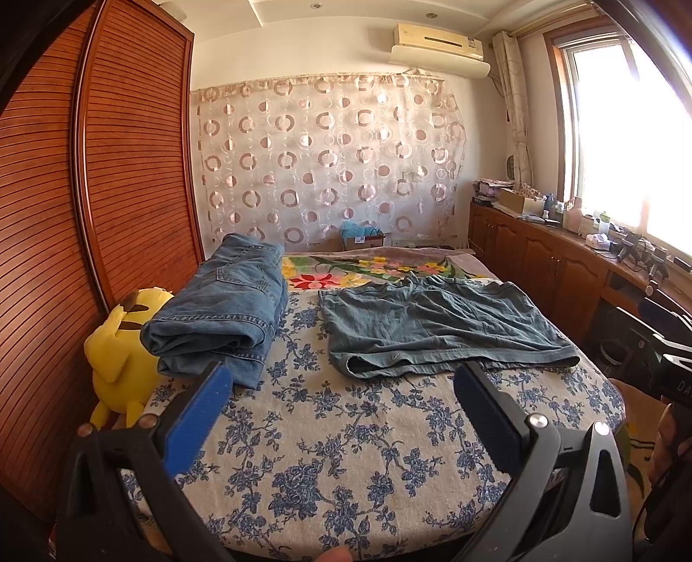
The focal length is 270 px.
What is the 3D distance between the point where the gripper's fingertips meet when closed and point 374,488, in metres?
0.17

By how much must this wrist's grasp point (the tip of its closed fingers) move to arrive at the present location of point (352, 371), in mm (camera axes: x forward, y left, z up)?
(207, -12, -76)

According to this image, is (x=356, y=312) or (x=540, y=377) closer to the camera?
(x=540, y=377)

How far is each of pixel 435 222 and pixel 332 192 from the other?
930mm

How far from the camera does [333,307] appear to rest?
49.3 centimetres

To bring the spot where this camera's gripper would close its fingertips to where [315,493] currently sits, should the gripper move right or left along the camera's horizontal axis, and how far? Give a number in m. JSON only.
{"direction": "left", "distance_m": 0.026}

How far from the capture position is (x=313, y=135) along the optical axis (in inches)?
73.31

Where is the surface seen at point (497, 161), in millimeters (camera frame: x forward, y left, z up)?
(1999, -1446, 1185)

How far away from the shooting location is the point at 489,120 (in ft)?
6.01

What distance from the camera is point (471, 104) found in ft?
5.81

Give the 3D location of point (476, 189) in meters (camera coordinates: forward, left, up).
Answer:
(2.096, -1.209, 0.886)

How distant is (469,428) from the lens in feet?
0.80

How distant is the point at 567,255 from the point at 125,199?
208.1 centimetres

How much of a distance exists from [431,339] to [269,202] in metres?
2.01

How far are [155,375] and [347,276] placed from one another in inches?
38.43

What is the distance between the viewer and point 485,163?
6.593 ft

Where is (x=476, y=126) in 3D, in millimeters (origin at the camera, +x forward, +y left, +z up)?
(1862, -1199, 1454)

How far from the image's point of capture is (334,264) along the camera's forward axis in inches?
56.04

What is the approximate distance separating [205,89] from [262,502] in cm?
259.2

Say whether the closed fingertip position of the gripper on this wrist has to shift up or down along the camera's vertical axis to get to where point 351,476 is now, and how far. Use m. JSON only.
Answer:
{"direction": "down", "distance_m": 0.147}

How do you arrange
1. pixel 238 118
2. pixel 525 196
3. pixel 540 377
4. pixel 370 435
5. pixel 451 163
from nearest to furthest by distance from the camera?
pixel 370 435 < pixel 540 377 < pixel 525 196 < pixel 238 118 < pixel 451 163

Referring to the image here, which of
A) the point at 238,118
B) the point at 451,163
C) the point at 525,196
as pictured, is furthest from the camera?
the point at 451,163

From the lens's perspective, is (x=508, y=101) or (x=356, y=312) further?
(x=508, y=101)

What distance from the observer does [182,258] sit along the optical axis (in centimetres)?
108.5

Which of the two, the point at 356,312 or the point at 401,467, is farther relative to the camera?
the point at 356,312

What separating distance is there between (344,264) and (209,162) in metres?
1.53

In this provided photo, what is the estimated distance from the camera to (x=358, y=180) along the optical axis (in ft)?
6.74
